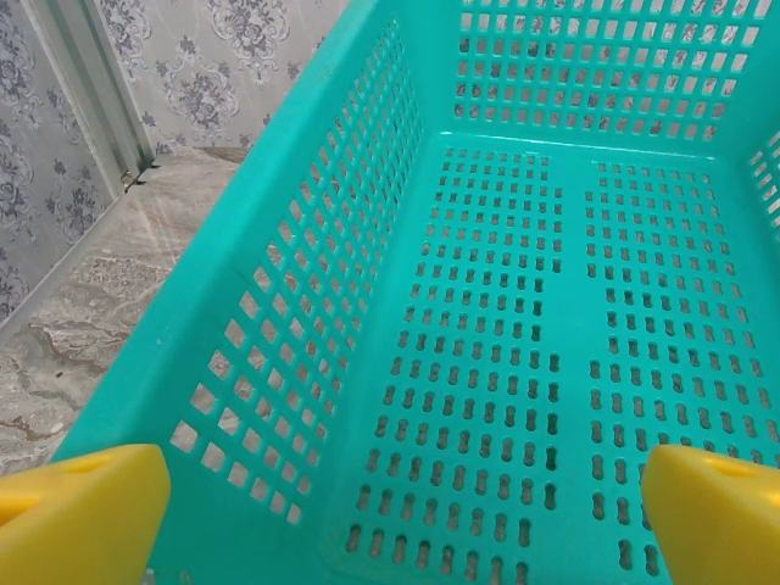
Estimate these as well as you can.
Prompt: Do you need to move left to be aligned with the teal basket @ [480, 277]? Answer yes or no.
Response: no

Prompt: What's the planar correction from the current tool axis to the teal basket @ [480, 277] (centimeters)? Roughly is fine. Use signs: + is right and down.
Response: (4, 3)

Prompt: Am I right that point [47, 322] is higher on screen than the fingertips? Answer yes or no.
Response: yes

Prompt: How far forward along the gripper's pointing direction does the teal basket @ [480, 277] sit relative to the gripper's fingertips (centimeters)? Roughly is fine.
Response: 17

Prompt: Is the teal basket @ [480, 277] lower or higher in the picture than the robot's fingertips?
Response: higher

